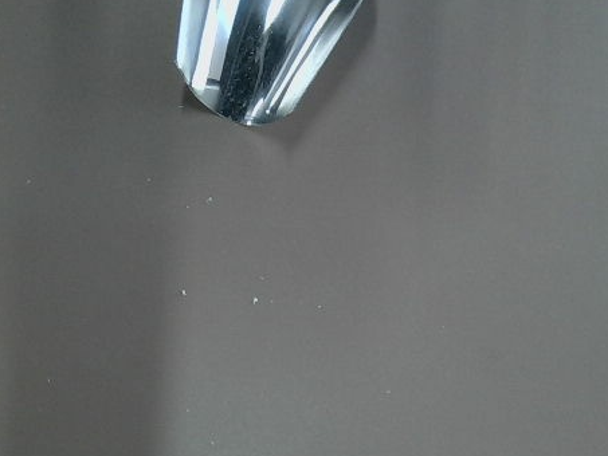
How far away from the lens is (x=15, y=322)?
345 millimetres

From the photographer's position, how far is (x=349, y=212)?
1.166 feet

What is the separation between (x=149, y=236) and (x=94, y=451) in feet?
0.415

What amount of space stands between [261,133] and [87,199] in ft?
0.342

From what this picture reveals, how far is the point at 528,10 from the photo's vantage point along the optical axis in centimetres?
36.2

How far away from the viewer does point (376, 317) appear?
13.96 inches

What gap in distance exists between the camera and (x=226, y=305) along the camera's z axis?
0.351 meters

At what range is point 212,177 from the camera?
352mm

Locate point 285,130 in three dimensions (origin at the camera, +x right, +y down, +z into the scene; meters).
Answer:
(-0.011, -0.055, 0.355)

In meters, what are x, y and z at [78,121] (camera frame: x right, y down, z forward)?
(-0.126, -0.060, 0.350)

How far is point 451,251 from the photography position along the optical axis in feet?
1.172

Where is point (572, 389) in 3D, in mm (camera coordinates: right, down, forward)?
(156, 94, 359)

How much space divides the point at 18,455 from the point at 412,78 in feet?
1.017

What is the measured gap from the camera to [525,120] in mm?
361

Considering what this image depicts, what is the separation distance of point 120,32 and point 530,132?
0.239 metres

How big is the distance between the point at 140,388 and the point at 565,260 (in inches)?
10.04

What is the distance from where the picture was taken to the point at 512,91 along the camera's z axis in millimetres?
361

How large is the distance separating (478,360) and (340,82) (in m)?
0.178
